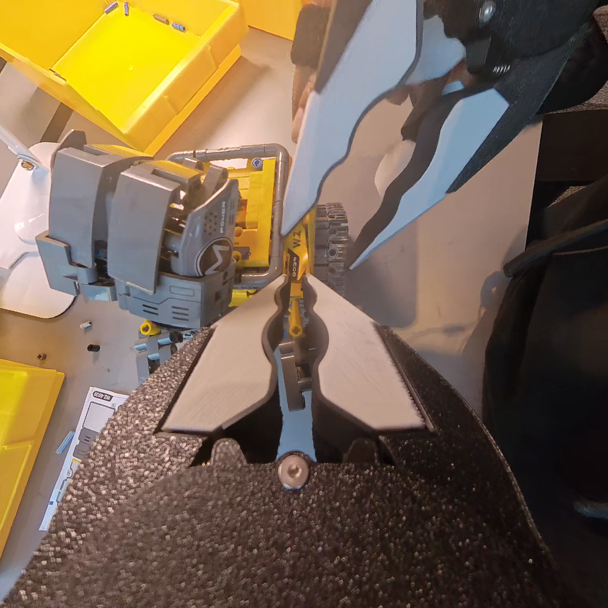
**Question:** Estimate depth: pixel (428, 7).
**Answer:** 10.2 centimeters

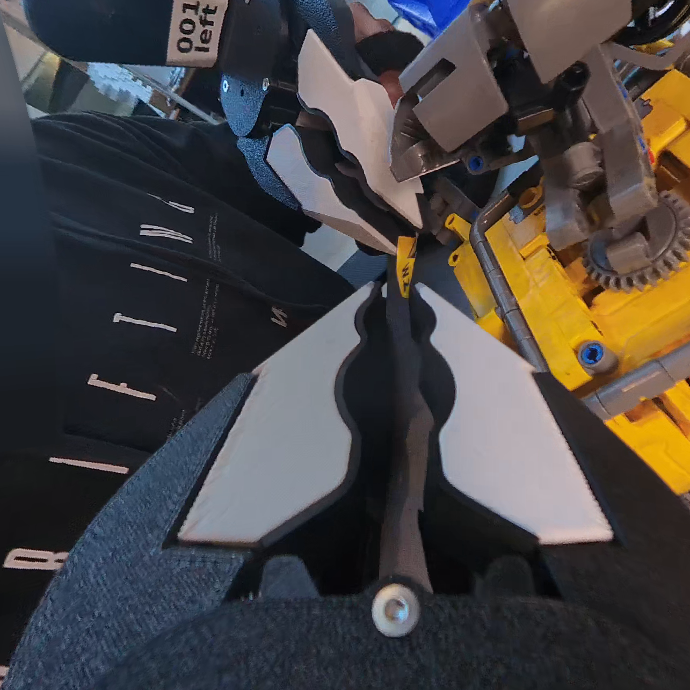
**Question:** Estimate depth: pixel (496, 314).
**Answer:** 13.6 centimeters

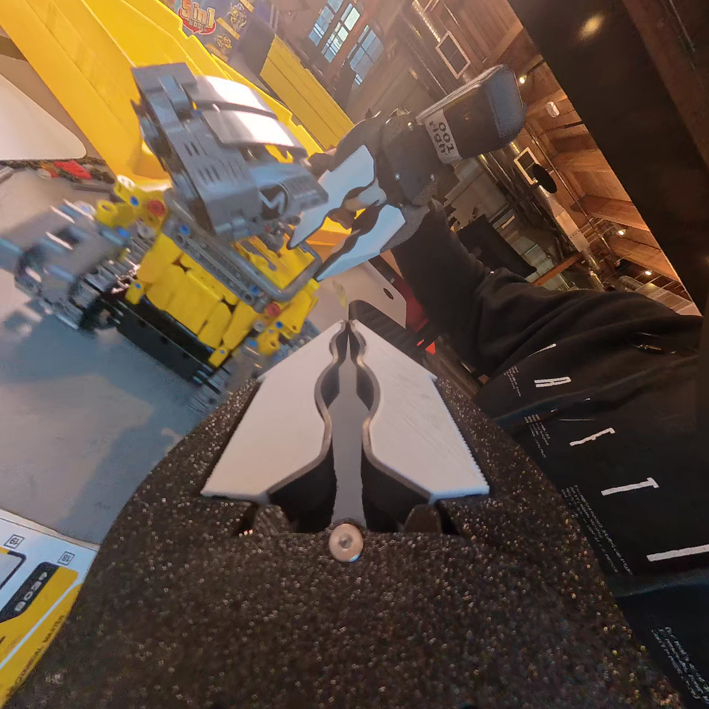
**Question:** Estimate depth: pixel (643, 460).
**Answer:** 22.2 centimeters

